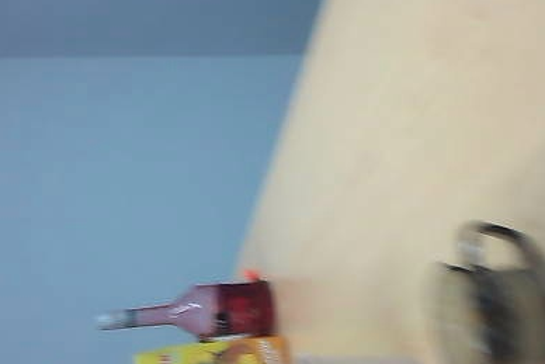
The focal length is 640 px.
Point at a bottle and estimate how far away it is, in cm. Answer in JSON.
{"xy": [212, 311], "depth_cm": 104.4}
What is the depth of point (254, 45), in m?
2.342
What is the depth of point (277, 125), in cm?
230.1
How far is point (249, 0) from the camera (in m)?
2.123
